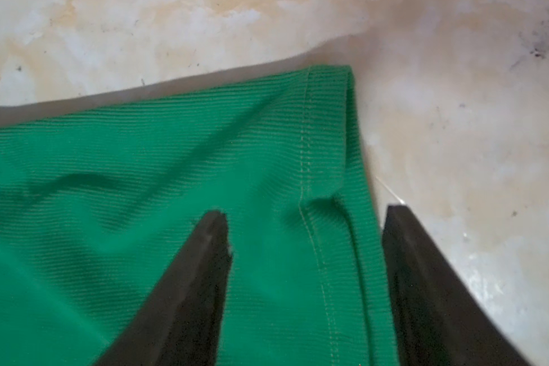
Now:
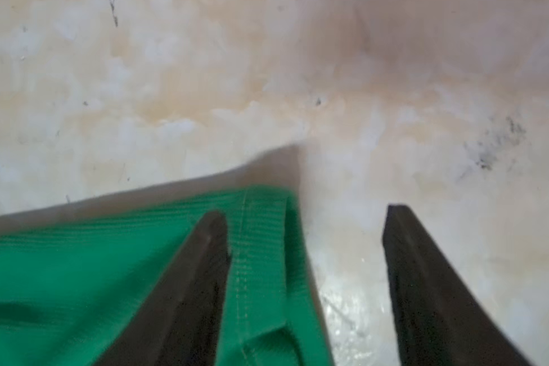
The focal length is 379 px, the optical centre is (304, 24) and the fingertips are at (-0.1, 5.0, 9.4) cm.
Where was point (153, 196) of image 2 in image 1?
[221, 79]
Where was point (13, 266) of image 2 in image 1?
[94, 137]
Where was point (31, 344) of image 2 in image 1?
[108, 206]
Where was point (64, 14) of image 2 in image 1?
out of view
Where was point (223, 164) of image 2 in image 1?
[285, 51]
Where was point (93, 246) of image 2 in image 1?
[165, 120]
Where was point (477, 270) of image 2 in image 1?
[527, 154]
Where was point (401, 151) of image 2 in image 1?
[456, 39]
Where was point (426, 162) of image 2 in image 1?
[481, 50]
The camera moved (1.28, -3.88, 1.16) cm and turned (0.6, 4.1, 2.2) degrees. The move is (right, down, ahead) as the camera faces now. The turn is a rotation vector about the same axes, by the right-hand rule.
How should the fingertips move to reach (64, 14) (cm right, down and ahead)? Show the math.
Same point in image 1: out of view, so can't triangulate
Depth by eye ~ 16.0 cm
Right of the camera = (x - centre x) * depth / focal length = (64 - 304) * 16.0 / 379 = -10.1 cm
Down from the camera = (y - centre y) * depth / focal length = (14 - 24) * 16.0 / 379 = -0.4 cm
From the fingertips = (right, down, depth) - fingertips = (-10.1, -0.4, 16.0) - (-0.1, 5.0, 9.4) = (-10.0, -5.4, 6.6) cm
Would the fingertips close on that exact spot? no
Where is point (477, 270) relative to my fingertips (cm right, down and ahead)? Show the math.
Same point in image 1: (527, 154)
Lens distortion: small
With the camera's turn undone = (527, 154) rotated by (-0.6, -4.1, -2.2) degrees = (497, 145)
Parallax in y = 145 - 270 = -125 px
Pixels from centre = 145 - 24 = 121 px
Depth = (focal length * move down - pixels from centre * move ahead) / parallax = (379 * (-3.88) - 121 * 1.16) / (-125) = (-1470.52 - 140.36) / (-125) = -1610.88 / (-125) = 12.9 cm
Right of the camera ~ 5.9 cm
Down from the camera ~ 7.9 cm
From the fingertips = (right, down, depth) - fingertips = (5.9, 7.9, 12.9) - (-0.1, 5.0, 9.4) = (6.0, 2.9, 3.5) cm
Would the fingertips close on that exact spot? no
